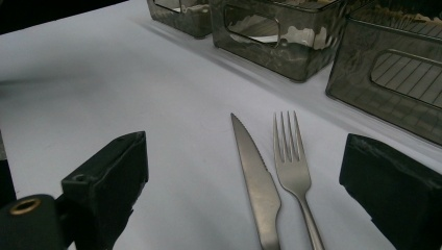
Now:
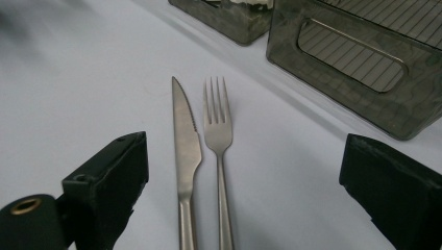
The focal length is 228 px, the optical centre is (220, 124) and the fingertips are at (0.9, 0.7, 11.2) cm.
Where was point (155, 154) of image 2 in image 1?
[224, 197]
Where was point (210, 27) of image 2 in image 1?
[260, 66]
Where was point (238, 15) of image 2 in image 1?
[294, 53]
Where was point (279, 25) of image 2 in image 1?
[348, 60]
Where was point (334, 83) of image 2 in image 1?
[414, 117]
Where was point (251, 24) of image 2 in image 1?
[309, 61]
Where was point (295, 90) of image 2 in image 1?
[367, 126]
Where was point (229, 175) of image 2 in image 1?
[318, 223]
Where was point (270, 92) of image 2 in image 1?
[340, 128]
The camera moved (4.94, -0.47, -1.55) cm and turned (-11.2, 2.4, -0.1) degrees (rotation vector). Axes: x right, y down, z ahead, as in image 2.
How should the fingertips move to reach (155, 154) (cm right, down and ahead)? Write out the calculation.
Same point in image 1: (224, 197)
Lens distortion: small
Corrected for the turn = (224, 197) rotated by (11.2, -2.4, 0.1) degrees = (214, 150)
Parallax in x = 214 - 155 = 59 px
Pixels from centre = 214 - 220 = -6 px
Depth = (focal length * move right - pixels from centre * move ahead) / parallax = (228 * 4.94 - (-6) * (-1.55)) / 59 = (1126.32 - 9.3) / 59 = 1117.02 / 59 = 18.9 cm
Right of the camera = (x - centre x) * depth / focal length = (155 - 220) * 18.9 / 228 = -5.4 cm
Down from the camera = (y - centre y) * depth / focal length = (154 - 124) * 18.9 / 228 = 2.5 cm
Offset = (right, down, depth) - fingertips = (-5.4, 2.5, 18.9) - (0.9, 0.7, 11.2) = (-6.3, 1.8, 7.7) cm
Is that point where the fingertips would close? no
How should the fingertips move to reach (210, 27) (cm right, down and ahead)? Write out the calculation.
Same point in image 1: (260, 66)
Lens distortion: small
Corrected for the turn = (260, 66) rotated by (11.2, -2.4, 0.1) degrees = (253, 16)
Parallax in x = 253 - 210 = 43 px
Pixels from centre = 253 - 220 = 33 px
Depth = (focal length * move right - pixels from centre * move ahead) / parallax = (228 * 4.94 - 33 * (-1.55)) / 43 = (1126.32 - (-51.15)) / 43 = 1177.47 / 43 = 27.4 cm
Right of the camera: about -1.3 cm
Down from the camera: about -11.8 cm
Offset = (right, down, depth) - fingertips = (-1.3, -11.8, 27.4) - (0.9, 0.7, 11.2) = (-2.2, -12.5, 16.2) cm
Is that point where the fingertips would close? no
